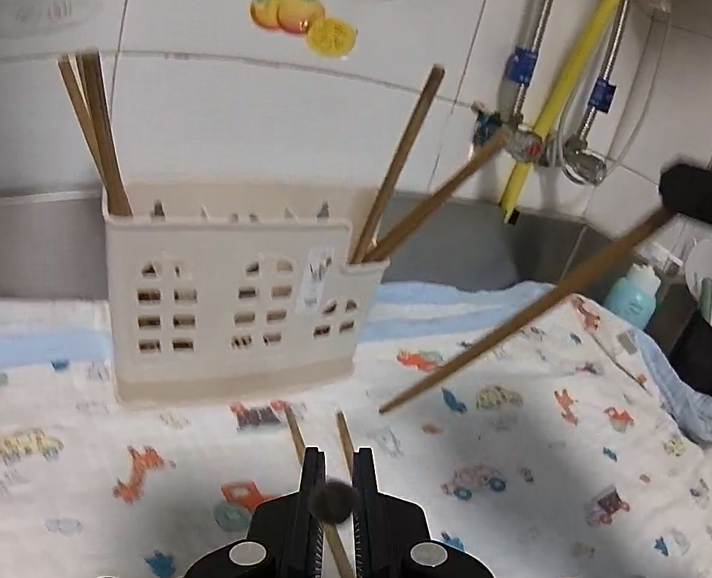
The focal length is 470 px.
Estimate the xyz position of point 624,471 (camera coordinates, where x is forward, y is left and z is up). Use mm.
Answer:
(355, -251, -160)

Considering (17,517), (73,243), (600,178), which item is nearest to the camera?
(17,517)

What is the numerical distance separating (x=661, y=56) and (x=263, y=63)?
0.57 metres

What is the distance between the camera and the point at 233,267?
0.880ft

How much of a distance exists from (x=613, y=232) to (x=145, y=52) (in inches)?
25.61

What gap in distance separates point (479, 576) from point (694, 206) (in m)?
0.12

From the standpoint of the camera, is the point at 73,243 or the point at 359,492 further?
the point at 73,243

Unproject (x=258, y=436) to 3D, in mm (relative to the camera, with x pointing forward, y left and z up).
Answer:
(302, 66, -100)

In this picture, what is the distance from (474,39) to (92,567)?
0.54 m

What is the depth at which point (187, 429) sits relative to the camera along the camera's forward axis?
0.29 meters

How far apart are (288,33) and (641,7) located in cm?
53.1

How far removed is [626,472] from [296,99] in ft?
1.47

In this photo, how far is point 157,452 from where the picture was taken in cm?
26.6

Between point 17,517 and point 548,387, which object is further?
point 548,387

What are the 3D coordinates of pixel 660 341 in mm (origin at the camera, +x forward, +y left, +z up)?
(553, -429, -61)

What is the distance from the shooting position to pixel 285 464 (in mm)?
288

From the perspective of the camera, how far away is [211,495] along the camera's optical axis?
0.822 feet

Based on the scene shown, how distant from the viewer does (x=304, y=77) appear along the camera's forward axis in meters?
0.38

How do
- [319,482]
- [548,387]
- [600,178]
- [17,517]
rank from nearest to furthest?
[319,482] < [17,517] < [548,387] < [600,178]

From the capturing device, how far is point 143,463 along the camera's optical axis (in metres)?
0.26

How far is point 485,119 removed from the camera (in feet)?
1.58

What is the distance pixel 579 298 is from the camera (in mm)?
563

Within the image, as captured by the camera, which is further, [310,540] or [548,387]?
[548,387]
